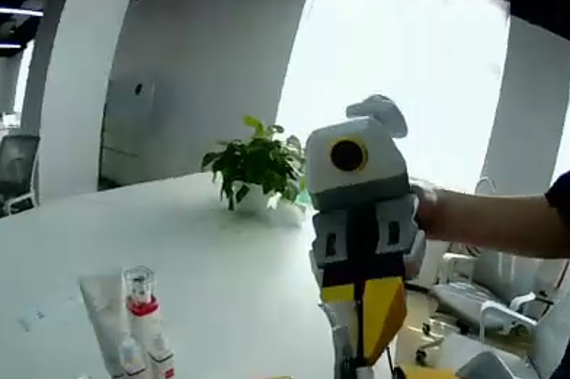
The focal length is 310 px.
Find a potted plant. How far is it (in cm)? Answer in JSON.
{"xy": [256, 163], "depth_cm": 102.6}
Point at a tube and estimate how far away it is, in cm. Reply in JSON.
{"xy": [137, 340], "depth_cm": 29.5}
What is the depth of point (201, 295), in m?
0.59
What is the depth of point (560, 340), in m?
0.92
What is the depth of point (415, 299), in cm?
241.0
